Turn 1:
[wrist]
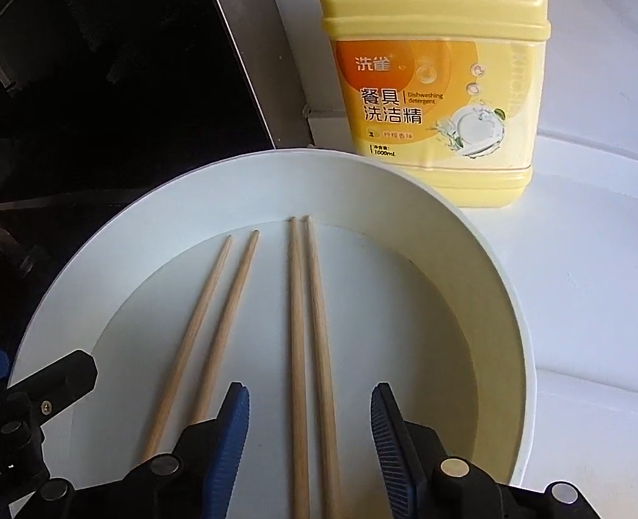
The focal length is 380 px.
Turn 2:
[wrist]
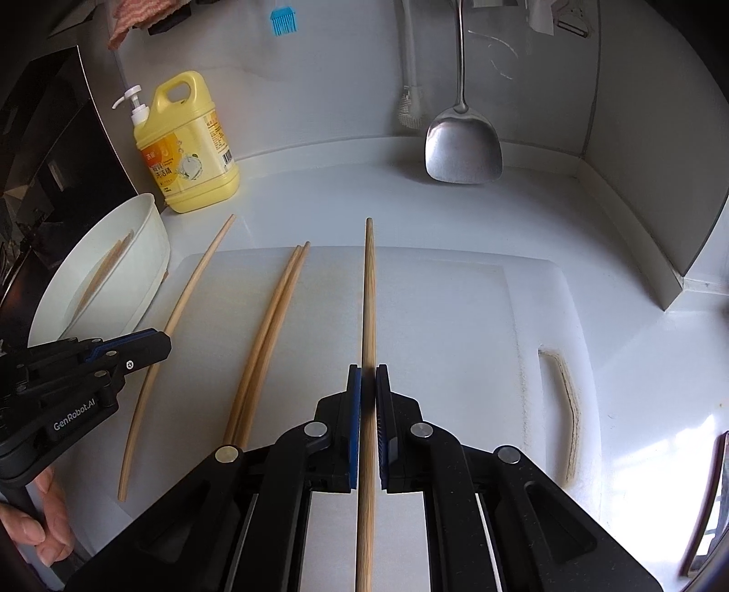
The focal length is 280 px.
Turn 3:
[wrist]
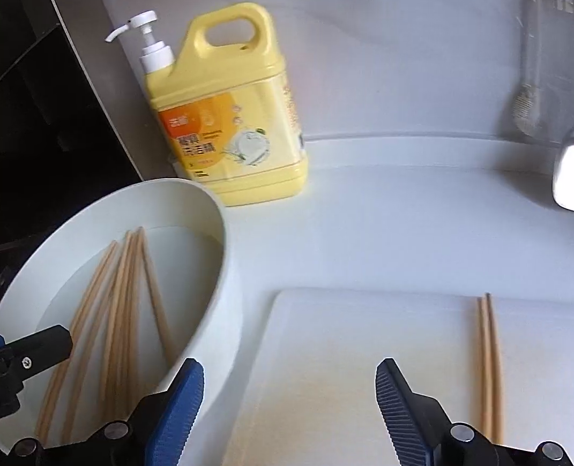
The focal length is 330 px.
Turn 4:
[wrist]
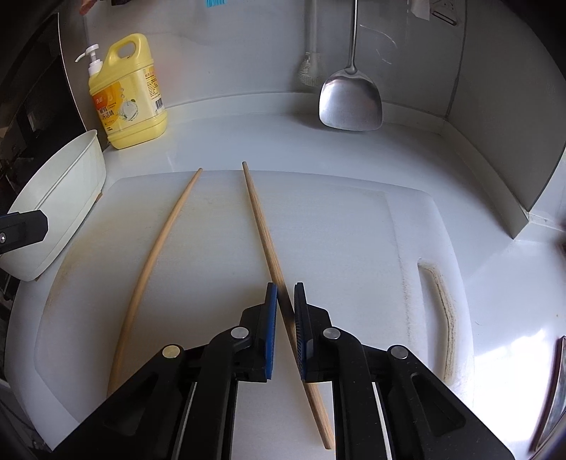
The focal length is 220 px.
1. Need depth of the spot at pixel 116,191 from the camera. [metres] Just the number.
0.211
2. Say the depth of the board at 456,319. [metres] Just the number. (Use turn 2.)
0.184
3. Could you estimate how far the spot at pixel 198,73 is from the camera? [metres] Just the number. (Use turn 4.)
0.284
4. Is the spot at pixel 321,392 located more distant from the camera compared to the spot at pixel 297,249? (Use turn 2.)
no
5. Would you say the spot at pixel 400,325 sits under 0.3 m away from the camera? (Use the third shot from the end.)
yes
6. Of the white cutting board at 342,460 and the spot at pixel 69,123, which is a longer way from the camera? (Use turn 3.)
spot at pixel 69,123
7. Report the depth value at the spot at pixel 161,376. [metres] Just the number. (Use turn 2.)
0.184
